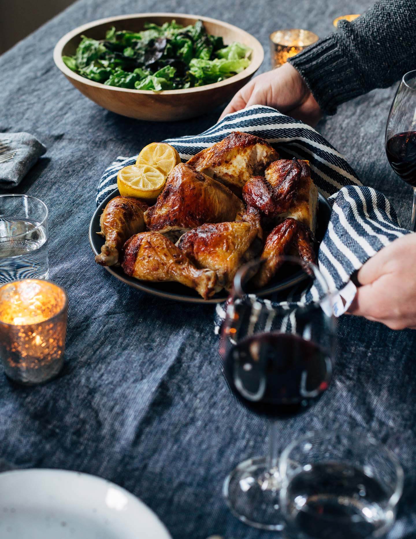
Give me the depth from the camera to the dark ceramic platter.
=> 0.854 meters
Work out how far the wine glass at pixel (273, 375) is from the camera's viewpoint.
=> 0.660 meters
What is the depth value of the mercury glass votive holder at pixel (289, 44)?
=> 1.372 meters
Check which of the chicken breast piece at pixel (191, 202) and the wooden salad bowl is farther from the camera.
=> the wooden salad bowl
